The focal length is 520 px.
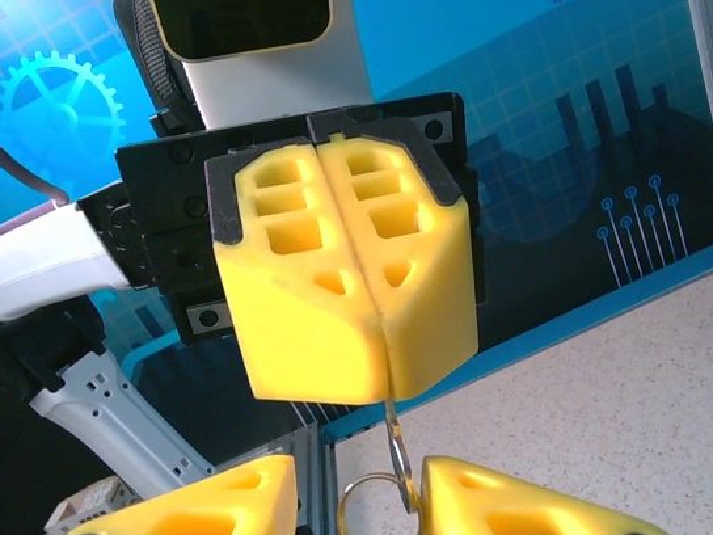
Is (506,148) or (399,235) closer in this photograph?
(399,235)

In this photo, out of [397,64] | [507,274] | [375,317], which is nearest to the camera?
[375,317]

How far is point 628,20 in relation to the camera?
2.238ft

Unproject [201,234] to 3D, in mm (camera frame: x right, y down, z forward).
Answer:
(-44, -9, 146)

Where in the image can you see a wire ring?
(341, 523)

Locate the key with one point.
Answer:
(393, 422)

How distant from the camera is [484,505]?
0.231ft

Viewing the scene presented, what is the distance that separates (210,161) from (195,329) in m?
0.064

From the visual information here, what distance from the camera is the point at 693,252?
2.585ft

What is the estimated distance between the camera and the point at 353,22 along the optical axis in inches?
5.79

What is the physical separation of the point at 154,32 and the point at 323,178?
147 mm

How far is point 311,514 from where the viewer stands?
2.058 feet

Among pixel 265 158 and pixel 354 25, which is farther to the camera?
pixel 354 25

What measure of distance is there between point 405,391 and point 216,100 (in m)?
0.108

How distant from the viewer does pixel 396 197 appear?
105 millimetres

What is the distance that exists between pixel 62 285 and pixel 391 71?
0.500 m

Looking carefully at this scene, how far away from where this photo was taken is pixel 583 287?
792 mm

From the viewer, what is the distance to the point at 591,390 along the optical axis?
2.019 feet

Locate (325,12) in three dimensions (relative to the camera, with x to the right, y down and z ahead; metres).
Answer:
(-0.008, -0.063, 0.128)
